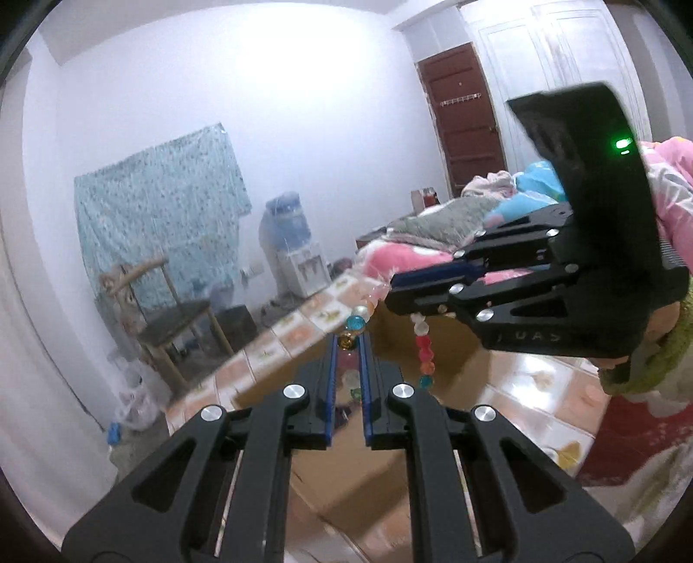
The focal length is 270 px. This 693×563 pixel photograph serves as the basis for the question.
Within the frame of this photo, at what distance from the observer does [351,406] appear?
38.5cm

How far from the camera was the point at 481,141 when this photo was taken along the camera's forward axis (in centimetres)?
228.3

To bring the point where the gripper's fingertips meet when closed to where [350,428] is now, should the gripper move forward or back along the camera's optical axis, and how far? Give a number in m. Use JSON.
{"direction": "forward", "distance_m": 0.221}

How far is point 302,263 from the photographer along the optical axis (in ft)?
6.08

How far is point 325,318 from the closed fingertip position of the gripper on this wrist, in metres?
0.55

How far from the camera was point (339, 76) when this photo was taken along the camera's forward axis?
1908 millimetres

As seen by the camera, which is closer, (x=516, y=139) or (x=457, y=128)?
(x=516, y=139)

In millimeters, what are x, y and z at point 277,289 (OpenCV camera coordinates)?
(-547, 102, 2013)

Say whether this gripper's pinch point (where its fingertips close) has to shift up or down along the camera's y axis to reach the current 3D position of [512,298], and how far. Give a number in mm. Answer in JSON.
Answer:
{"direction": "up", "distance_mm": 25}

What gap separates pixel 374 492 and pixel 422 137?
3.02 meters

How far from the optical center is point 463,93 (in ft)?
6.98

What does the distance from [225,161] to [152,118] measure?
0.69 m

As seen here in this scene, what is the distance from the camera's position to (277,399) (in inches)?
2.96

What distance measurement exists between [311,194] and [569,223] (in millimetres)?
2035

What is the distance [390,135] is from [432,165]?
67.2cm

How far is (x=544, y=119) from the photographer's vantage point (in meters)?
0.08

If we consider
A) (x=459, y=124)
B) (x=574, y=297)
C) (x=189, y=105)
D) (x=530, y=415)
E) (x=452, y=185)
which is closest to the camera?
(x=574, y=297)

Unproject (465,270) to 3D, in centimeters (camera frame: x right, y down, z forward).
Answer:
(6.7, -0.3, 14.2)

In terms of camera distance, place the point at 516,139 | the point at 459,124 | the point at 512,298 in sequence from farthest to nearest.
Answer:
the point at 459,124 → the point at 516,139 → the point at 512,298

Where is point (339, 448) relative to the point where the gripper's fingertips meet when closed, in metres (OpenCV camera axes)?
(-0.012, 0.213, 0.192)

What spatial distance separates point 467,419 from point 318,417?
4.7 centimetres

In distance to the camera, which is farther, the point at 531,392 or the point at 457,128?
the point at 457,128

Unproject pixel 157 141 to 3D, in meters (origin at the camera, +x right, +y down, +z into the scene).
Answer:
(-1.298, -0.916, 1.290)

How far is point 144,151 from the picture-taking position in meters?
1.26

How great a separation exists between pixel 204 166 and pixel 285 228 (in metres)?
0.74

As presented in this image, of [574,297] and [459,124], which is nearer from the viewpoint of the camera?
[574,297]

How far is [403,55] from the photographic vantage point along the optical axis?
2.23m
